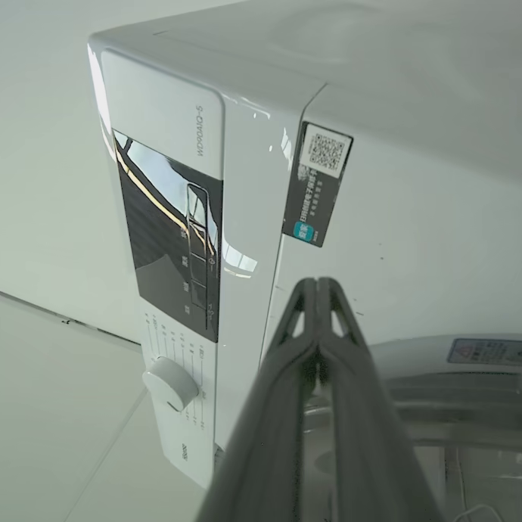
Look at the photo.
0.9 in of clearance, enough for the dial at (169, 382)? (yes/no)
No
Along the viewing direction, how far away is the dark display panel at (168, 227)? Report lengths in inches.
Approx. 10.3 in
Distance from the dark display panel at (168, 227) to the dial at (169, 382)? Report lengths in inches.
Approx. 6.9 in
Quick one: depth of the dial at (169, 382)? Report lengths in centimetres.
Approx. 36.1 cm
